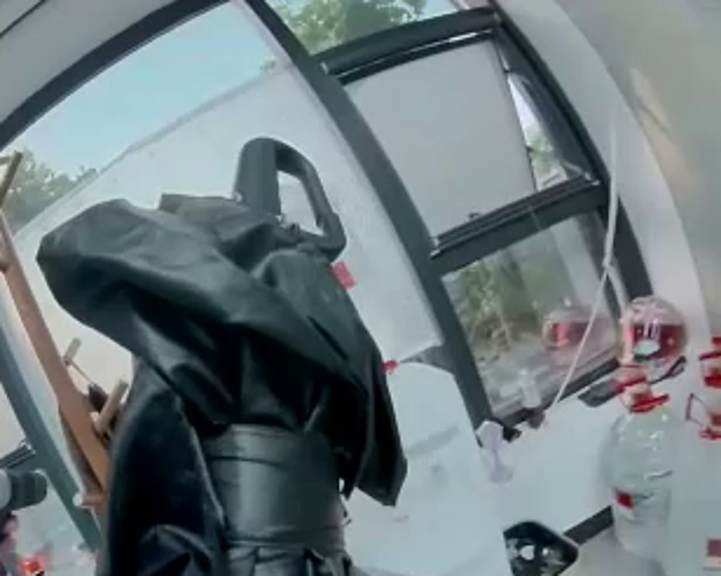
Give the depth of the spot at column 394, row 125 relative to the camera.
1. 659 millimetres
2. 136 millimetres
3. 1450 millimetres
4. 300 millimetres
3.
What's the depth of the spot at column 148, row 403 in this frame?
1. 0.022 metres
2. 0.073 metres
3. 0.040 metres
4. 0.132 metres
2.
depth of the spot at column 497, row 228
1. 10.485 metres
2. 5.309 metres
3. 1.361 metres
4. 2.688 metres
3.
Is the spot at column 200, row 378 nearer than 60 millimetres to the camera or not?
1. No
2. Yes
1.
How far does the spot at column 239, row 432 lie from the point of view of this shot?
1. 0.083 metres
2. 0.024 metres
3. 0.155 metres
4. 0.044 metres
1.
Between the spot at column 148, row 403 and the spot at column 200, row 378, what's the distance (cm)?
1.5 centimetres
